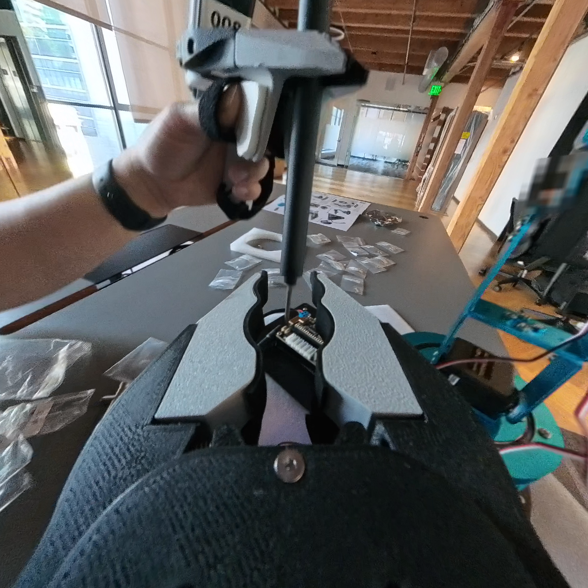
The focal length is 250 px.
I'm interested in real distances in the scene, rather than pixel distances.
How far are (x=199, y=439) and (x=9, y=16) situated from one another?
225.83 inches

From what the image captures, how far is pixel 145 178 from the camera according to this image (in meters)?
0.21

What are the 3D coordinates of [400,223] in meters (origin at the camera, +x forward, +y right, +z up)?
(0.844, 0.365, 0.241)

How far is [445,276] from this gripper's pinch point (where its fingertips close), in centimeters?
51.2

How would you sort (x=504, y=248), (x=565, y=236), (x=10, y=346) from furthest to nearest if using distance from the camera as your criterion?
(x=10, y=346)
(x=504, y=248)
(x=565, y=236)

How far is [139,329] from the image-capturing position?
0.31 m

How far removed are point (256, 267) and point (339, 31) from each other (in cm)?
496.7

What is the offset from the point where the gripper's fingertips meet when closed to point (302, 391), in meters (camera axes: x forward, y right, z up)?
(0.099, 0.010, -0.113)

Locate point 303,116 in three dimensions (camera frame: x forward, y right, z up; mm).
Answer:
(131, 5, 94)

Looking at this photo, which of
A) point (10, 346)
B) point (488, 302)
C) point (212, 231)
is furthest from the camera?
point (212, 231)

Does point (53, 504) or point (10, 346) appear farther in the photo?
point (10, 346)

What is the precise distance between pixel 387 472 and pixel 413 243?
74.0cm

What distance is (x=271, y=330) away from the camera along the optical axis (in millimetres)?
316

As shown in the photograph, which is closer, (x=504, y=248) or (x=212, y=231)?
(x=504, y=248)

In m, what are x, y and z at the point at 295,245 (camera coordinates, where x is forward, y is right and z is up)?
(0.155, 0.001, 0.031)

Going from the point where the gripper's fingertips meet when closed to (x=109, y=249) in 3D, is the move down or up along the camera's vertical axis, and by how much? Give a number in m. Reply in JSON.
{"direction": "up", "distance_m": 0.030}

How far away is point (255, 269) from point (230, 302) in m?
0.36

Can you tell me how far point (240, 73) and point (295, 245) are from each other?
0.10 metres

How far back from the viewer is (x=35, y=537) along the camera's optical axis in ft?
0.50

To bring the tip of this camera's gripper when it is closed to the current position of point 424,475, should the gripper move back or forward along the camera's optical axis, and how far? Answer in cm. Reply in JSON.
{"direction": "back", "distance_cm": 10.4}

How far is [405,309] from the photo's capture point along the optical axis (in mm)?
414

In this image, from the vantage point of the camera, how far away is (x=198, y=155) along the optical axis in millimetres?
196

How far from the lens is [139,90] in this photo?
3249 millimetres

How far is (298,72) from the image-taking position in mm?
119

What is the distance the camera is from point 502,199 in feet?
15.00

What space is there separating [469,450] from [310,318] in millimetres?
244
